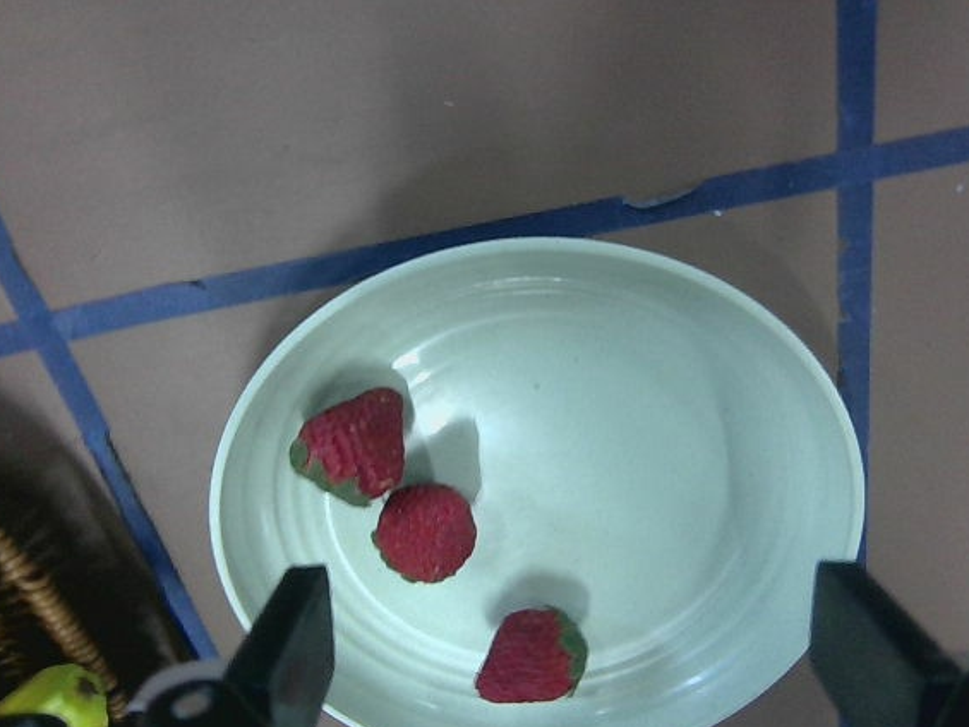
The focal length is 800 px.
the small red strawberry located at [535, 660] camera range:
26.5 centimeters
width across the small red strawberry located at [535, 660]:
3.3 centimeters
